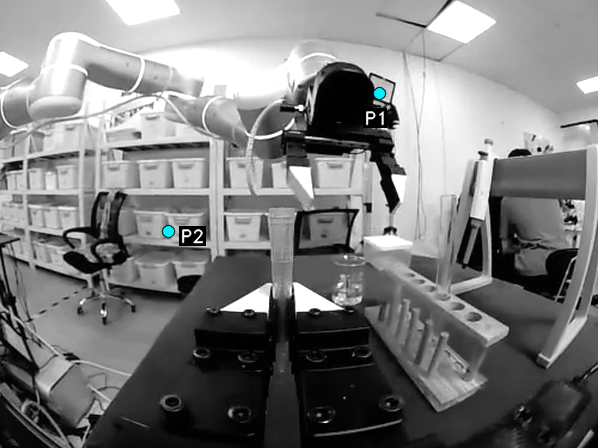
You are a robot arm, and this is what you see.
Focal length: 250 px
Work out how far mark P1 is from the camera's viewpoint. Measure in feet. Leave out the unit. 5.5
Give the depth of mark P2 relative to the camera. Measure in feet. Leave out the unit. 6.2
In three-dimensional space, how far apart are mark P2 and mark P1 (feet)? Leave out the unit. 6.7
